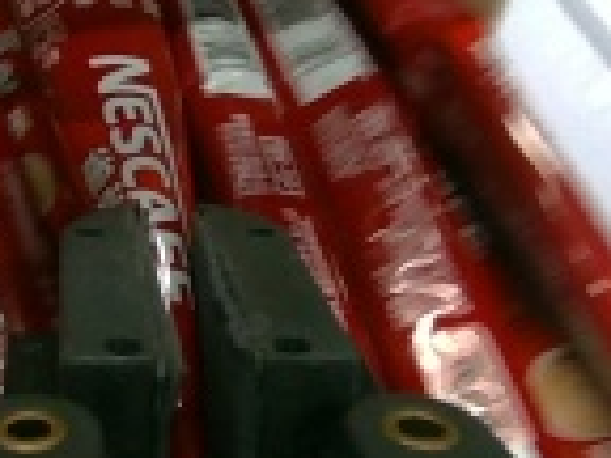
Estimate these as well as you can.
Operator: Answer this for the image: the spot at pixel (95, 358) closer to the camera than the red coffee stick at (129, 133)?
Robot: yep
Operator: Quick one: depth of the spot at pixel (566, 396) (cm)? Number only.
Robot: 13.8
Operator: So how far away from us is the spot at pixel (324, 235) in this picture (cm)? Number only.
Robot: 13.2
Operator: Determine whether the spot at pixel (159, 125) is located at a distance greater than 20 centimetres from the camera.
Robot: nope
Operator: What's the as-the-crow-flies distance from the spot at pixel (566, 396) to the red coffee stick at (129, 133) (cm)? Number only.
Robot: 7.2
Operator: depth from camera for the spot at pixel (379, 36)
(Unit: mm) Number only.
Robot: 155
